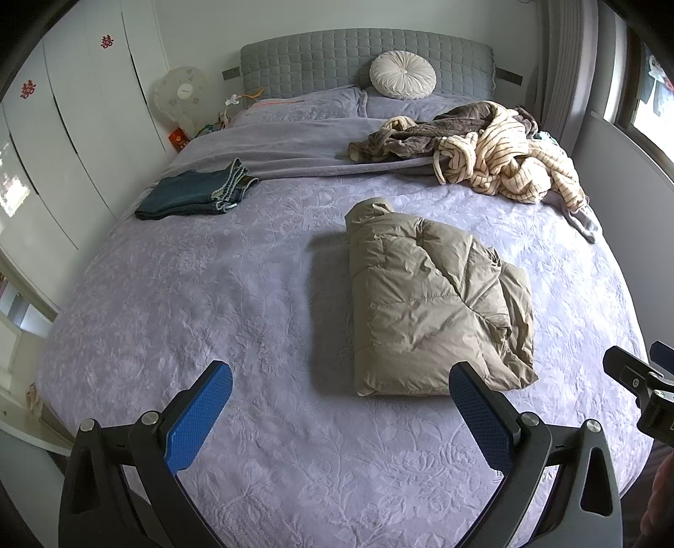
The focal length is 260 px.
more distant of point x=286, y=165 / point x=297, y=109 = point x=297, y=109
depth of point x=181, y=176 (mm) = 757
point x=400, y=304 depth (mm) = 347
